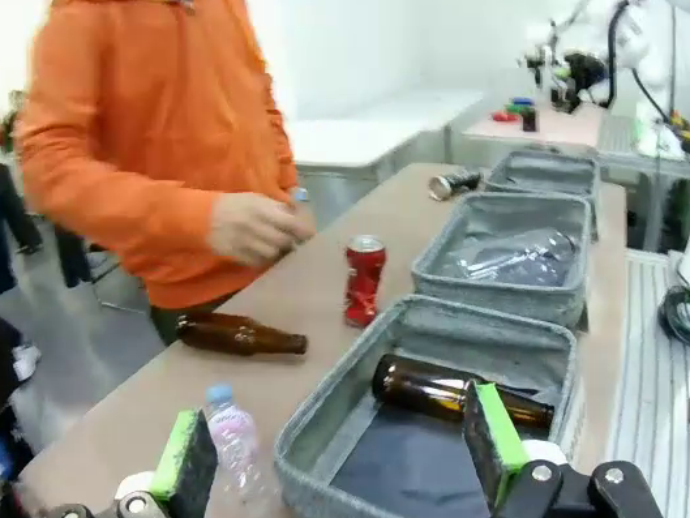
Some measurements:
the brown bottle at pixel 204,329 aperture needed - 4.9 cm
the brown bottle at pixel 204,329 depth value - 64.4 cm
